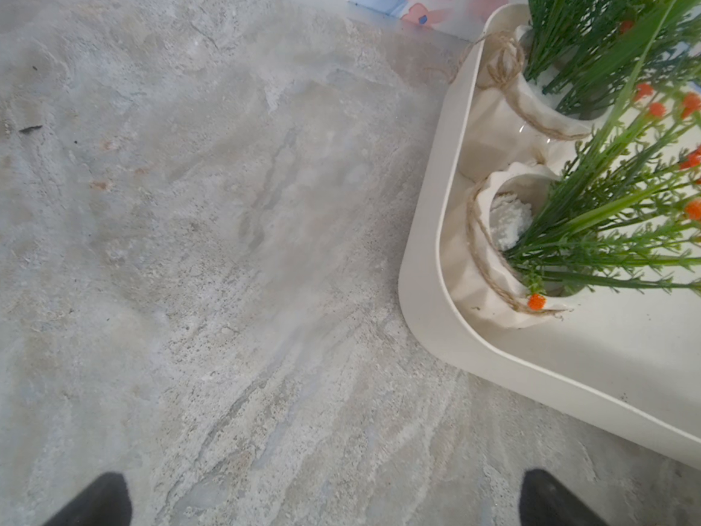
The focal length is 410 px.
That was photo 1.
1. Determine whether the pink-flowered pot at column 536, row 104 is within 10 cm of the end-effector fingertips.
no
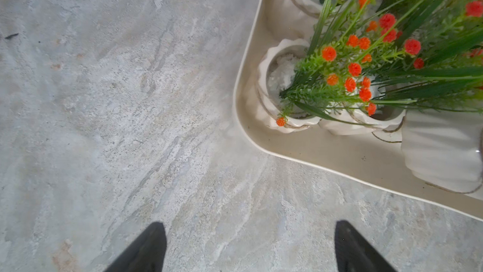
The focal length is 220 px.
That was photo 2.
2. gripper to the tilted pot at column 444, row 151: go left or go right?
right
